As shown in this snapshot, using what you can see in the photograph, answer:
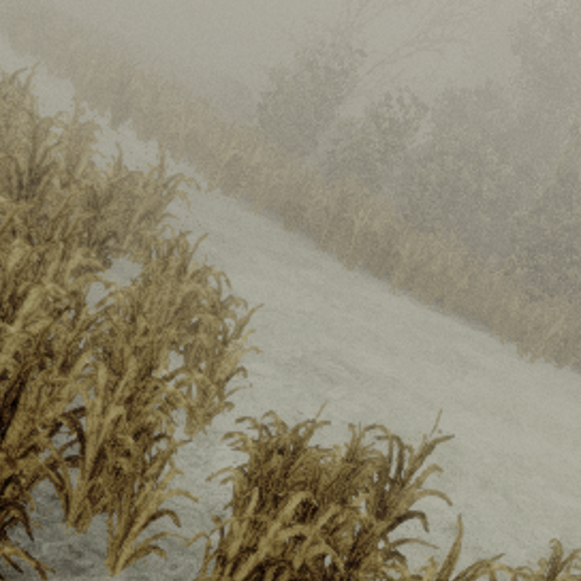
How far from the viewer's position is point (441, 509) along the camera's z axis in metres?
8.16

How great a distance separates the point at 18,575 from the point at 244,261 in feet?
36.8

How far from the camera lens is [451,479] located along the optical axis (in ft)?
30.1

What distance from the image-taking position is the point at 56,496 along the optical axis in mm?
5717

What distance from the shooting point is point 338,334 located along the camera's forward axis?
13489 millimetres

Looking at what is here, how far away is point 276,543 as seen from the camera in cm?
426

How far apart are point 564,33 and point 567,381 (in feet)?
35.2

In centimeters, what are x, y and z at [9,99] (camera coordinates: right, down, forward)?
(-442, -291, 1294)

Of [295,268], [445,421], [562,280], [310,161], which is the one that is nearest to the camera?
[445,421]

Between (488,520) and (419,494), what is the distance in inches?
131

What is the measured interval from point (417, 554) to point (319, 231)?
14.1 metres

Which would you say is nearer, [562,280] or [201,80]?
[562,280]

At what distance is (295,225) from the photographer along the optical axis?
826 inches

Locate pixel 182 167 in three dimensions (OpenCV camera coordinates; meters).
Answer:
(-3.17, -3.59, 23.68)

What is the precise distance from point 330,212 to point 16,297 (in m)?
15.3

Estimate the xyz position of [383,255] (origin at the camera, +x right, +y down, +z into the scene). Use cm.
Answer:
(277, -90, 2006)

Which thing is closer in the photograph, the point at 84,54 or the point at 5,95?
the point at 5,95

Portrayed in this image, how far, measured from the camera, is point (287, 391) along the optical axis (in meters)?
9.77

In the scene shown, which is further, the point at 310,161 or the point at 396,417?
the point at 310,161

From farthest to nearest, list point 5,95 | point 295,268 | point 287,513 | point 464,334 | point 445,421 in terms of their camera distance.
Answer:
point 464,334
point 295,268
point 5,95
point 445,421
point 287,513

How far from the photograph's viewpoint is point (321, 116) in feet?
93.3

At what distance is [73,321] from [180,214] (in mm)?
11004

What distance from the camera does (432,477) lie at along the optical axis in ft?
29.4
